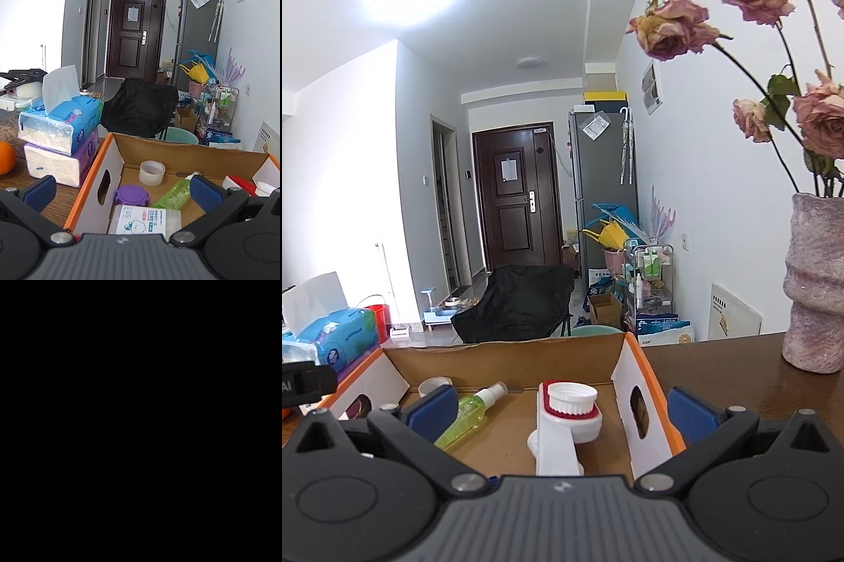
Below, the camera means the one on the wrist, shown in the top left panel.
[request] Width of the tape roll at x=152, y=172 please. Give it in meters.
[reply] About 0.043 meters, judging by the image.
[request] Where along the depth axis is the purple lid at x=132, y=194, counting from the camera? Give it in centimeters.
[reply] Depth: 30.6 centimeters.
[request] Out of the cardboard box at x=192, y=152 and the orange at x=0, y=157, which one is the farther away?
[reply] The cardboard box is deeper.
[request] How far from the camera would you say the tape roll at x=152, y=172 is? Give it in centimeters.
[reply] 38.3 centimeters from the camera.
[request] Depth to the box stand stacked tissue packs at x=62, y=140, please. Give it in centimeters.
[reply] I'd say 30.0 centimeters.
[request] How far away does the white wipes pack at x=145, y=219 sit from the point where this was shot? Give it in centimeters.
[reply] 23.1 centimeters.
